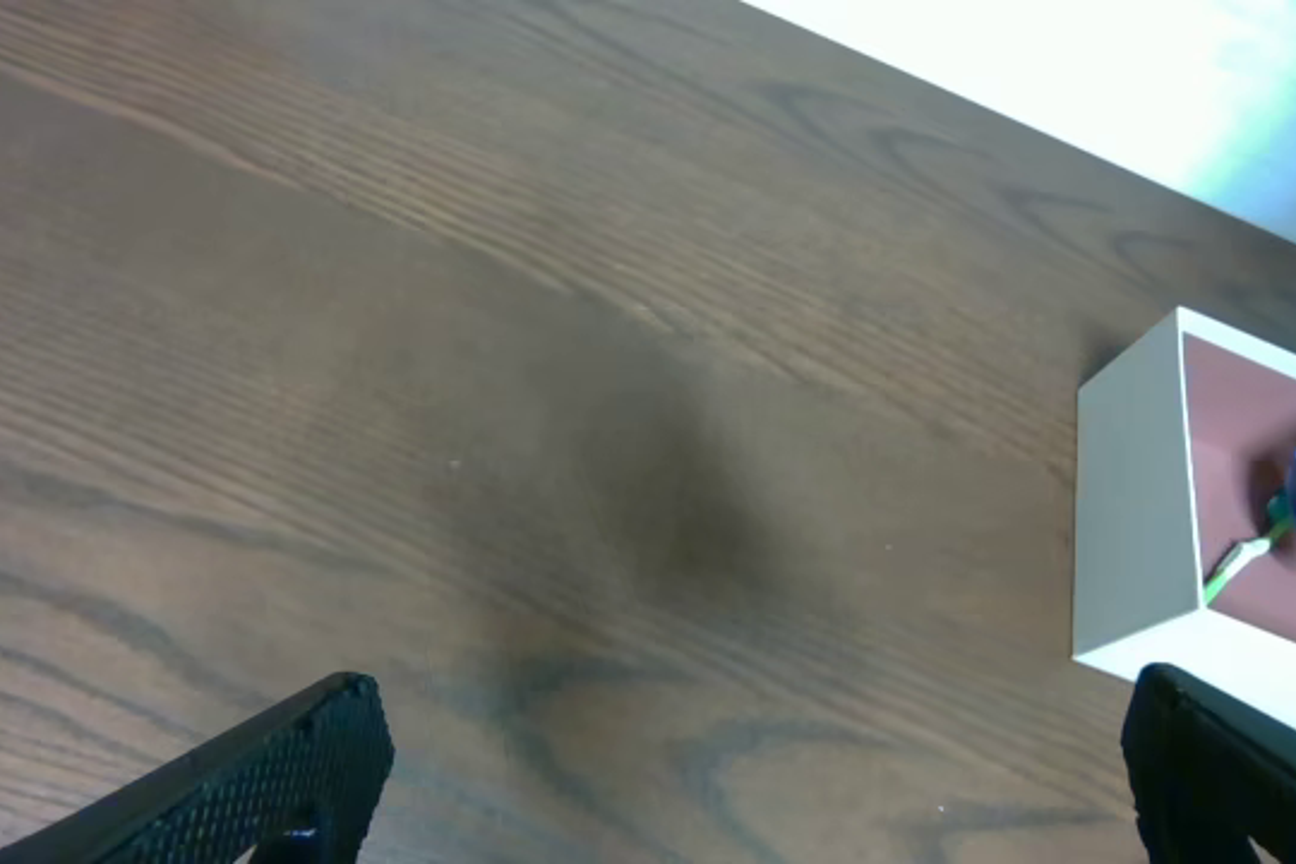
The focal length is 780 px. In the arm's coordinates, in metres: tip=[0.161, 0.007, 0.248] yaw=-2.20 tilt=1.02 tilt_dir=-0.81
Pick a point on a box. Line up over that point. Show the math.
Box: pixel (1126, 519)
Going straight down, the gripper lands at: (548, 837)
Error right in the picture ≈ 0.289 m
Error up in the picture ≈ 0.162 m
Picture right, in the arm's axes = (cos(yaw), sin(yaw)) = (cos(-2.20), sin(-2.20)) = (-0.589, -0.808)
Picture up, in the arm's axes = (-sin(yaw), cos(yaw)) = (0.808, -0.589)
Move = error right · picture right + error up · picture up = 0.289 · (-0.589, -0.808) + 0.162 · (0.808, -0.589) = (-0.039, -0.329) m
New position = tip + move = (0.161, 0.007) + (-0.039, -0.329) = (0.122, -0.322) m
Distance to move = √((-0.039)² + (-0.329)²) = 0.331 m
Lined up before moving (within 0.02 m)? 0.331 ≥ 0.02, so no
